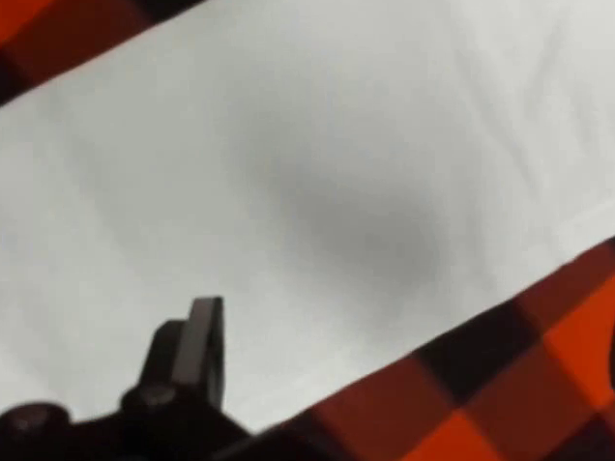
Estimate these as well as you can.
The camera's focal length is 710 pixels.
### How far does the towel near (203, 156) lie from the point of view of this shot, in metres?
0.236 metres.

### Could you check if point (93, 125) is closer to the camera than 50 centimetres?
Yep.

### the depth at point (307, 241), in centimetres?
I'd estimate 24.8 centimetres.

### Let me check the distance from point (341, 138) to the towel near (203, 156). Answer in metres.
Straight line: 0.047 metres.

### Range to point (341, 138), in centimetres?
24.4 centimetres.

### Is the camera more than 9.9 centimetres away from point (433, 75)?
Yep.

